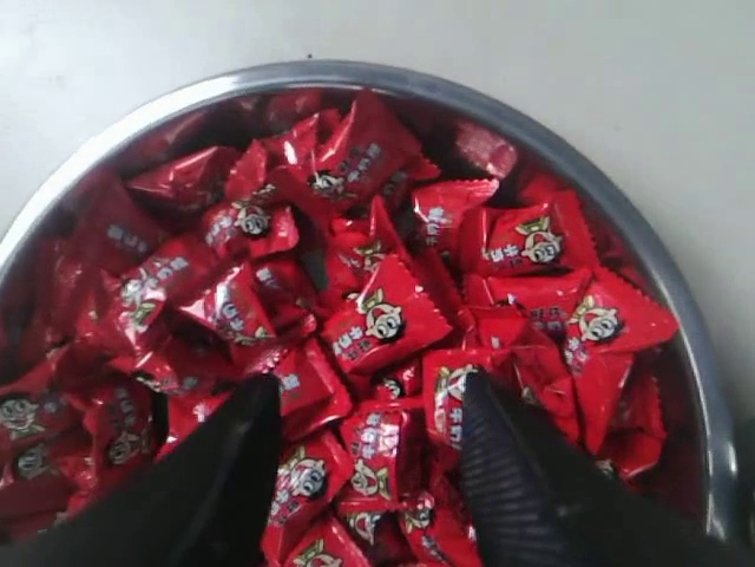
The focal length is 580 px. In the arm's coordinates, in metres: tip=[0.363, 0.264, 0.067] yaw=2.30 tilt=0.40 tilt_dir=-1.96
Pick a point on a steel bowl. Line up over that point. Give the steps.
Steel bowl: pixel (693, 478)
Spot straight below the gripper: (406, 361)
Gap right in the image ≈ 0.079 m
Gap up in the image ≈ -0.027 m
Image right, in the arm's axes = (cos(yaw), sin(yaw)) = (cos(2.30), sin(2.30)) = (-0.666, 0.746)
Image up, in the arm's axes = (-sin(yaw), cos(yaw)) = (-0.746, -0.666)
Move = gap right × image right + gap up × image up = 0.079 × (-0.666, 0.746) + (-0.027) × (-0.746, -0.666) = (-0.032, 0.077) m
Goal = tip + move = (0.363, 0.264) + (-0.032, 0.077) = (0.331, 0.341) m
Length of the move = √((-0.032)² + 0.077²) = 0.083 m
Lined up to begin with (within 0.02 m)? 0.083 ≥ 0.02, so no
